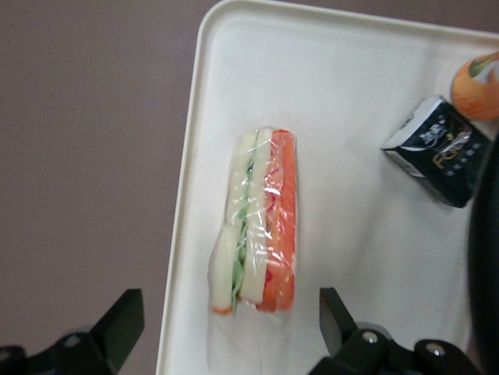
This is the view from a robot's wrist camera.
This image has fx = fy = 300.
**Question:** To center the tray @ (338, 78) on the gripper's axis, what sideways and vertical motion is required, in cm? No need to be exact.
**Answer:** Move the gripper 8cm right and 13cm up.

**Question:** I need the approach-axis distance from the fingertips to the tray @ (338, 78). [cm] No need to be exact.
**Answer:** Close to 11cm.

